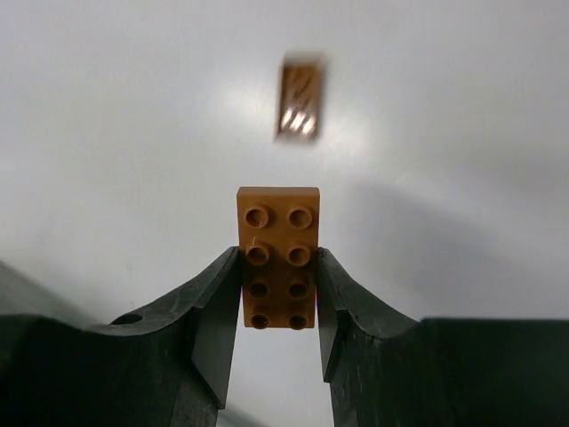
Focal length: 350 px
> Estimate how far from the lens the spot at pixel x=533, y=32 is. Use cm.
23.6 centimeters or so.
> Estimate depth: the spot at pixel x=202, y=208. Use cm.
33.3 centimeters from the camera.
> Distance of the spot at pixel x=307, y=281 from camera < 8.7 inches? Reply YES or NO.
YES.
